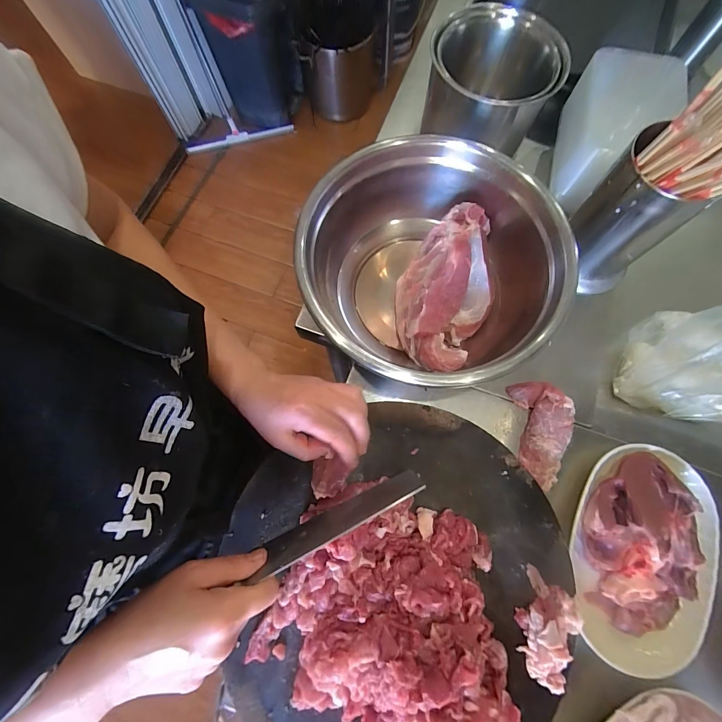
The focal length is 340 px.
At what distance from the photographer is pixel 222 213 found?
1307 millimetres

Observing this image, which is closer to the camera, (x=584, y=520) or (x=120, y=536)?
(x=120, y=536)

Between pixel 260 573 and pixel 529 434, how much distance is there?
1.056 ft

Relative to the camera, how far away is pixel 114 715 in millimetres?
967

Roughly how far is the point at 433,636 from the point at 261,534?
0.18 m

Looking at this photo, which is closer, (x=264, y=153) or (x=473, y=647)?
(x=473, y=647)

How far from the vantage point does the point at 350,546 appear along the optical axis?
313 mm

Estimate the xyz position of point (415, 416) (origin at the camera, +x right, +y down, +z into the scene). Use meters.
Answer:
(0.061, 0.062, 0.377)

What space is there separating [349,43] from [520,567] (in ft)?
5.30

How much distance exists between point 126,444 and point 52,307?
76 mm

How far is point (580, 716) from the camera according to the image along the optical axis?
341 millimetres

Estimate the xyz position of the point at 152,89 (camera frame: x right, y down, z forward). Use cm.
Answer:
(-75.1, -97.8, 121.2)

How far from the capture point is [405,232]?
1.558ft

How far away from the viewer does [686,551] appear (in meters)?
0.34

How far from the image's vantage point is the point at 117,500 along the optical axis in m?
0.18

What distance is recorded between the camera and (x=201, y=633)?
230mm

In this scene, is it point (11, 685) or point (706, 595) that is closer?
point (11, 685)

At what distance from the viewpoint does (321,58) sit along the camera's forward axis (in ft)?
4.07

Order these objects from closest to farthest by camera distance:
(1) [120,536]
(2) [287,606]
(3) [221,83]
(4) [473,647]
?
1. (1) [120,536]
2. (4) [473,647]
3. (2) [287,606]
4. (3) [221,83]

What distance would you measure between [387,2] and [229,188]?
893 millimetres

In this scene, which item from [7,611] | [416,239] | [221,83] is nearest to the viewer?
[7,611]

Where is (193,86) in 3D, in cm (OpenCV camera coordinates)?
(-60.2, -98.9, 121.0)

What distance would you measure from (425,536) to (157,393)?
266 mm
